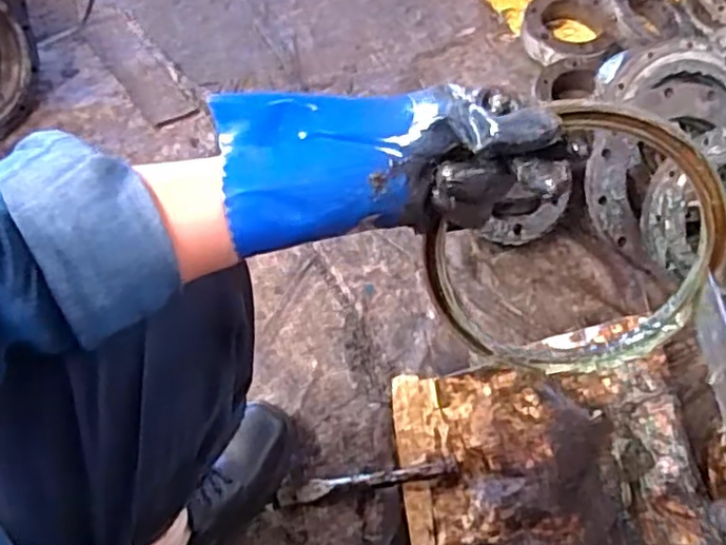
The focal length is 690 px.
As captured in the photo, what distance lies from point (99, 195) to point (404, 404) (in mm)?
519

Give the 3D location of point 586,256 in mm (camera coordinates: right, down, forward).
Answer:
(305, -22, 921)

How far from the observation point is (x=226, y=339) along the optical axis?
46.3 centimetres

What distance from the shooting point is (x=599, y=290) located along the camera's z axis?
0.889 metres

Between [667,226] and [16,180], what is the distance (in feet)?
2.398

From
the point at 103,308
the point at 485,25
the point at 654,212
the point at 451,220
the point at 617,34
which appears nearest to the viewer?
the point at 103,308

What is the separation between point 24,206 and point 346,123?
175mm

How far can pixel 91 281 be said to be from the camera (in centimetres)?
37.4

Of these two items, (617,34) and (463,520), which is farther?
(617,34)

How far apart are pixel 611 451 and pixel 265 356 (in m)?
0.428

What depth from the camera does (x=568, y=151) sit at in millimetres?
395

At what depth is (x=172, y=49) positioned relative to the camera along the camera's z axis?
1173 mm

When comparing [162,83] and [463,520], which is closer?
[463,520]

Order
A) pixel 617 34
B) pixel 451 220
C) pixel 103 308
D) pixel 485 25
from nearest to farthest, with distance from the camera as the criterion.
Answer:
pixel 103 308, pixel 451 220, pixel 617 34, pixel 485 25

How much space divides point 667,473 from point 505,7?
2.665ft

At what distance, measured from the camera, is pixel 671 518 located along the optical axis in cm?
74.4

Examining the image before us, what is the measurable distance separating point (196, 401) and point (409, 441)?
0.387 m

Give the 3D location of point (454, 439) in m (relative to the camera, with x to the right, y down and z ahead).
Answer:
(0.106, 0.192, 0.788)

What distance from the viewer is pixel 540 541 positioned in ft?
2.402

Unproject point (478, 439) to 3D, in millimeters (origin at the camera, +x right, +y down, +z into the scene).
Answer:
(133, 190, 780)

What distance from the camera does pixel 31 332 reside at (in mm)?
365

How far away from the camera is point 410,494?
775 mm

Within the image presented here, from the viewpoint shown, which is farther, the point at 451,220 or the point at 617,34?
the point at 617,34
